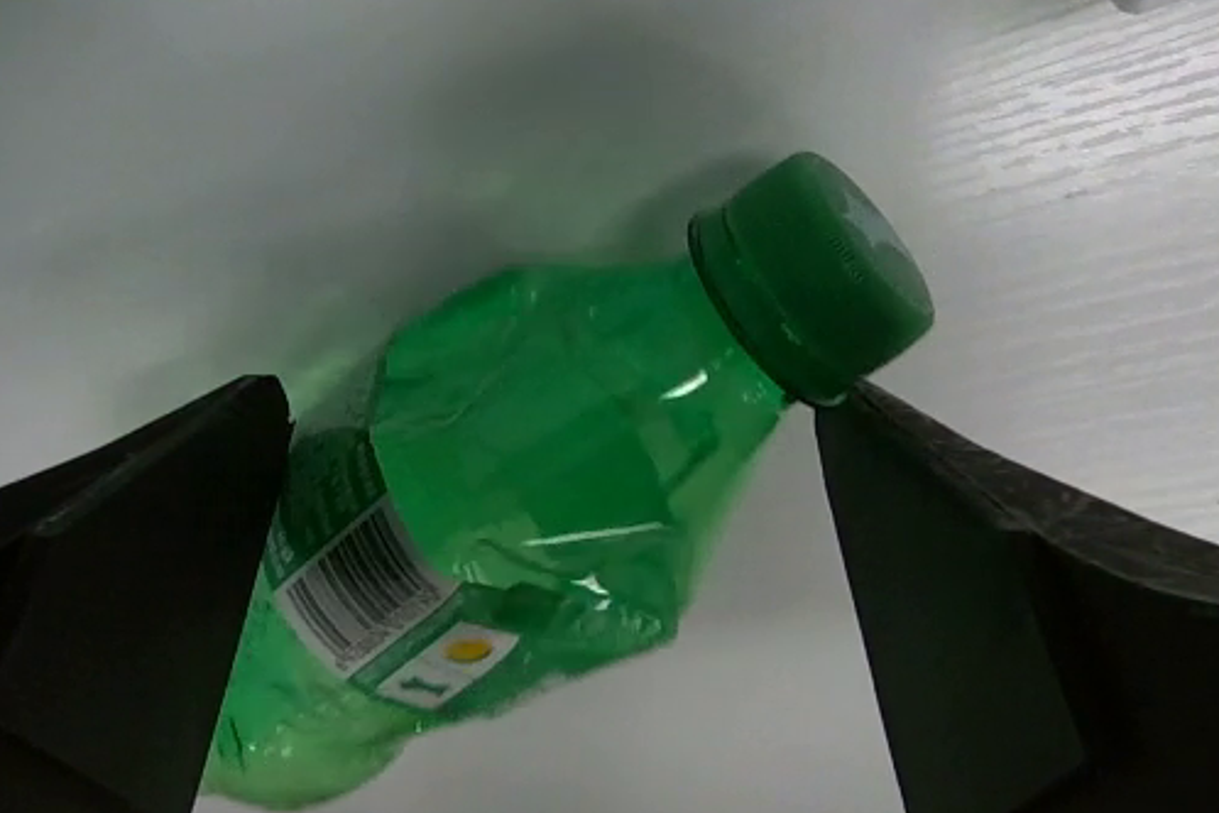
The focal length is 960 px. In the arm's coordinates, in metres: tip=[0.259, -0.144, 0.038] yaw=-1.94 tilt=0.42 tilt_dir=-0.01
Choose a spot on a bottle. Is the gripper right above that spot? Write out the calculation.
Bottle: at (495, 539)
Spot straight below the gripper: (549, 394)
Offset right in the image: about 0.000 m
Offset up in the image: about 0.001 m
Image right, in the arm's axes = (cos(yaw), sin(yaw)) = (cos(-1.94), sin(-1.94)) = (-0.361, -0.933)
Image up, in the arm's axes = (-sin(yaw), cos(yaw)) = (0.933, -0.361)
Move = offset right * image right + offset up * image up = 0.000 * (-0.361, -0.933) + 0.001 * (0.933, -0.361) = (0.001, 0.000) m
New position = tip + move = (0.259, -0.144) + (0.001, 0.000) = (0.260, -0.144) m
Distance to move = sqrt(0.001^2 + 0.000^2) = 0.001 m
Lined up (within 0.02 m)? 0.001 < 0.02, so yes
